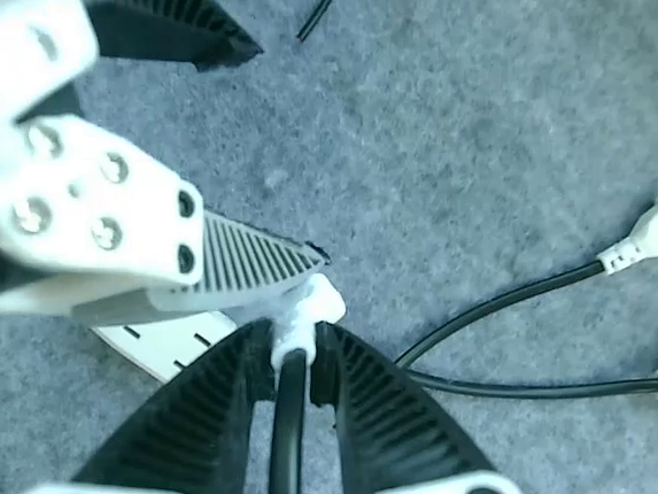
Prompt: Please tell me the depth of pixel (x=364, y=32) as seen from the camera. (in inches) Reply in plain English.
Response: Looks like 8.2 in.

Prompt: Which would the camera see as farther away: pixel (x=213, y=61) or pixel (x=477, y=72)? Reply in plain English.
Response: Pixel (x=477, y=72) is more distant.

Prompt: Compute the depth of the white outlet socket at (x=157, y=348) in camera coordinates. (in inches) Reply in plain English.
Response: 7.3 in or so.

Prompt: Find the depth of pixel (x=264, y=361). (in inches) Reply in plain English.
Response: About 4.7 in.

